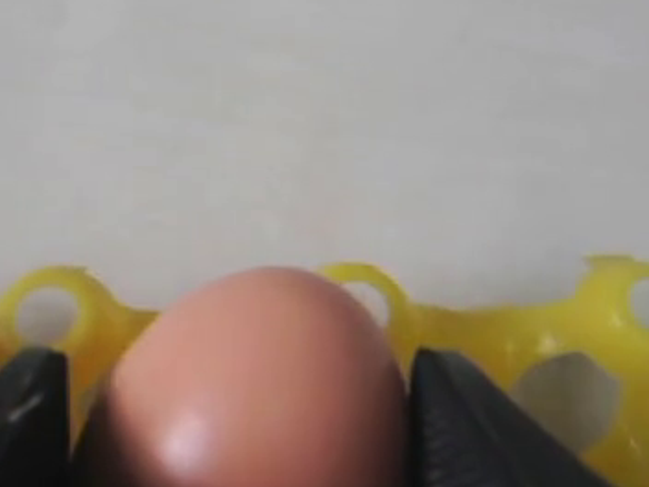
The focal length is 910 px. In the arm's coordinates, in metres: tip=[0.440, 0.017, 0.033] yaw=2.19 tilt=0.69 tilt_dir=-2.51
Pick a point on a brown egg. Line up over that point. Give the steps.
Brown egg: at (242, 452)
Where the gripper would land: (244, 412)
Offset right in the image ≈ 0.000 m
Offset up in the image ≈ -0.006 m
Image right, in the arm's axes = (cos(yaw), sin(yaw)) = (cos(2.19), sin(2.19)) = (-0.580, 0.814)
Image up, in the arm's axes = (-sin(yaw), cos(yaw)) = (-0.814, -0.580)
Move = offset right * image right + offset up * image up = 0.000 * (-0.580, 0.814) + (-0.006) * (-0.814, -0.580) = (0.005, 0.003) m
Goal = tip + move = (0.440, 0.017) + (0.005, 0.003) = (0.445, 0.020) m
Length of the move = sqrt(0.005^2 + 0.003^2) = 0.006 m
Lined up already (within 0.02 m)? 0.006 < 0.02, so yes
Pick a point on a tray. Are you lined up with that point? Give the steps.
Tray: at (620, 323)
Where the gripper would land: (244, 412)
Offset right in the image ≈ 0.069 m
Offset up in the image ≈ 0.019 m
Image right, in the arm's axes = (cos(yaw), sin(yaw)) = (cos(2.19), sin(2.19)) = (-0.580, 0.814)
Image up, in the arm's axes = (-sin(yaw), cos(yaw)) = (-0.814, -0.580)
Move = offset right * image right + offset up * image up = 0.069 * (-0.580, 0.814) + 0.019 * (-0.814, -0.580) = (-0.055, 0.045) m
Goal = tip + move = (0.440, 0.017) + (-0.055, 0.045) = (0.385, 0.062) m
Length of the move = sqrt((-0.055)^2 + 0.045^2) = 0.071 m
Lined up (within 0.02 m)? 0.071 >= 0.02, so no
